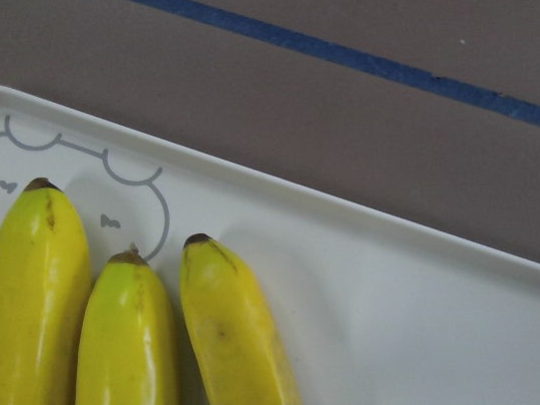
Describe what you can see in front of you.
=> Three yellow bananas with dark tips lie at the lower left on a white tray-like surface that has a grey line drawing on it. Beyond its raised edge is a plain brown surface crossed by a blue strip.
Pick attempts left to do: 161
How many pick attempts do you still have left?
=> I have 161 pick attempts left.
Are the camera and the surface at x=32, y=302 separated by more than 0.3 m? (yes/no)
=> no
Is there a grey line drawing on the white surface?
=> Yes, there is a grey line drawing on the white surface.
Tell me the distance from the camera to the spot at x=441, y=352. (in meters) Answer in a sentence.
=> The camera is 0.203 m from the spot at x=441, y=352.
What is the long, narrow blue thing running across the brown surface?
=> A strip of blue tape
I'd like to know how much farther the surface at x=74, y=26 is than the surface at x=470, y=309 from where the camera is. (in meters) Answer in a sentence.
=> The surface at x=74, y=26 is 0.041 m farther back.
